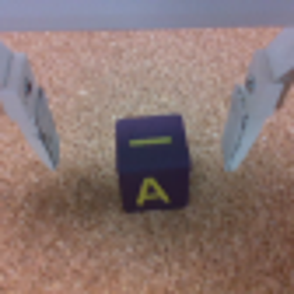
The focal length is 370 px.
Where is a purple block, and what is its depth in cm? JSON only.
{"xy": [152, 162], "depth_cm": 16.8}
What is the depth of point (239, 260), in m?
0.174
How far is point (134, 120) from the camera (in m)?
0.185
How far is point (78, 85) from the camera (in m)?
0.261
